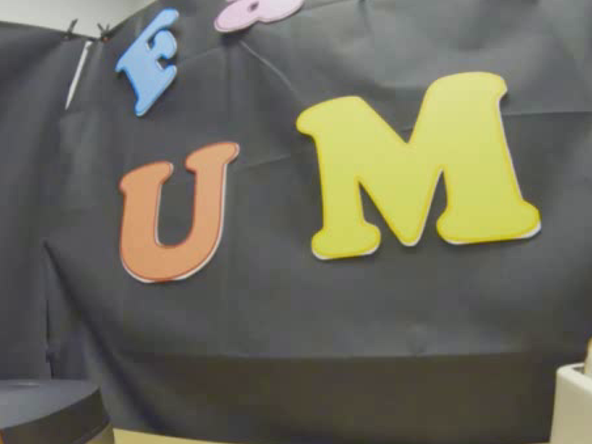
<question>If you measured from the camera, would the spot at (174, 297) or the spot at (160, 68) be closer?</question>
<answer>The spot at (174, 297)</answer>
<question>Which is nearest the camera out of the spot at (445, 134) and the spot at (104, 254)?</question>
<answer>The spot at (445, 134)</answer>
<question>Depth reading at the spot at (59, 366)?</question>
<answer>109.6 centimeters</answer>
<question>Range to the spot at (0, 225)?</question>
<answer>105.9 centimeters</answer>
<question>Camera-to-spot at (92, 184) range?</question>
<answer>113.7 centimeters</answer>
